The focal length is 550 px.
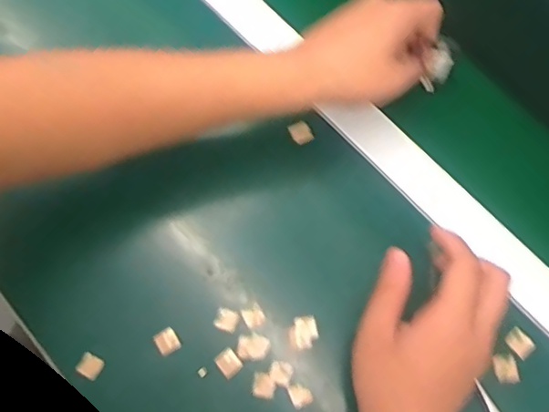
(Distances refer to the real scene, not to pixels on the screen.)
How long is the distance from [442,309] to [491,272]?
47mm

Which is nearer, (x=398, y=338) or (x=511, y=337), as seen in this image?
(x=398, y=338)

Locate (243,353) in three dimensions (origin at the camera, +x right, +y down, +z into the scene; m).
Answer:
(-0.024, 0.113, 0.420)

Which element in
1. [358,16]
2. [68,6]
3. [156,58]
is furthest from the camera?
[68,6]

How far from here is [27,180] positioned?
0.36 metres

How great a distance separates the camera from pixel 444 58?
45.9 centimetres

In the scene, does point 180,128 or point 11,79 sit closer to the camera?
point 11,79

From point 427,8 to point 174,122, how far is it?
0.703 feet

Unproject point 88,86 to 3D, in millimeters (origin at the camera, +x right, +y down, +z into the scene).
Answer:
(-119, -77, 349)

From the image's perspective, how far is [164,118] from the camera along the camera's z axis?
380 millimetres

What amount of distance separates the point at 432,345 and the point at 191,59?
249mm

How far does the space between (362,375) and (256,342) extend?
0.10m

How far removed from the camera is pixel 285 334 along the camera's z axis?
1.398 ft

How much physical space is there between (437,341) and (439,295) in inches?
1.12

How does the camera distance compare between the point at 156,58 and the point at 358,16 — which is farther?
the point at 358,16

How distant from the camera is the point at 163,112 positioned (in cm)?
37.7

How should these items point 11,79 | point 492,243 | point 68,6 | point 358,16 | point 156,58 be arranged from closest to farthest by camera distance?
point 11,79 → point 156,58 → point 358,16 → point 492,243 → point 68,6

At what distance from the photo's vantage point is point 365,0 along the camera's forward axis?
1.349 feet

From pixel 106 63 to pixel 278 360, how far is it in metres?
0.25

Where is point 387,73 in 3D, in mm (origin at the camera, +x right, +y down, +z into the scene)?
(85, -100, 411)

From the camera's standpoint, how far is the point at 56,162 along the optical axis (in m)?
0.36

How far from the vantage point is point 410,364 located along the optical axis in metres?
0.34

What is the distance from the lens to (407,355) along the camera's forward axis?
1.133 ft
